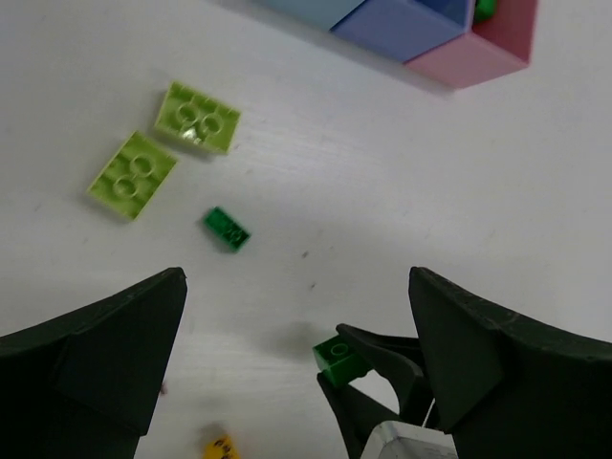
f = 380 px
### Would nudging the camera rightward bring the pink bin @ [493, 50] closer to the middle of the view?
Yes.

### Someone sees this photo directly on a screen. Which half, right or left, should they look at to find the periwinkle bin @ [400, 29]?
Right.

